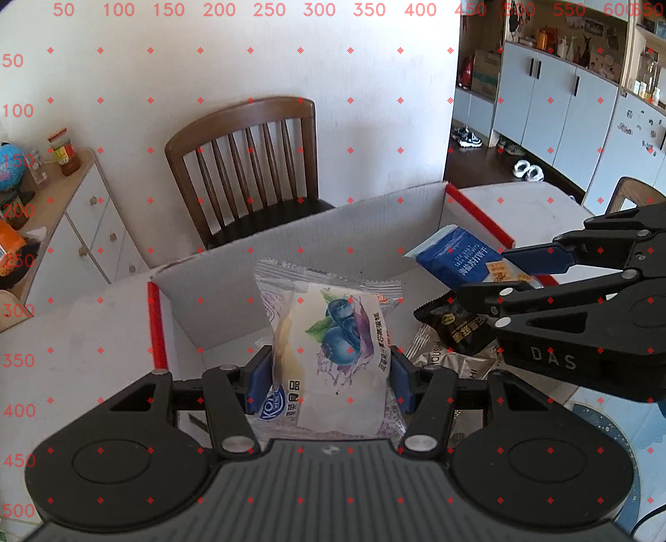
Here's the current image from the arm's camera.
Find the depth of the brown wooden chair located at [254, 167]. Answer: 90.1 centimetres
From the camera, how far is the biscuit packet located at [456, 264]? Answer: 18.0 centimetres
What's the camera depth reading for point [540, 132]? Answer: 166.9 centimetres
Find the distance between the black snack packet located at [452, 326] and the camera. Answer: 25.5 centimetres
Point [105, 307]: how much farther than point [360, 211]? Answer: 7.5 centimetres
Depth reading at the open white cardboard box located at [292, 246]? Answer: 24.8 centimetres
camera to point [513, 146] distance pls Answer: 206.2 centimetres
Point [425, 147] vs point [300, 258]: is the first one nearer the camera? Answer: no
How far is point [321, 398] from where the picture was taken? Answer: 11.1 centimetres
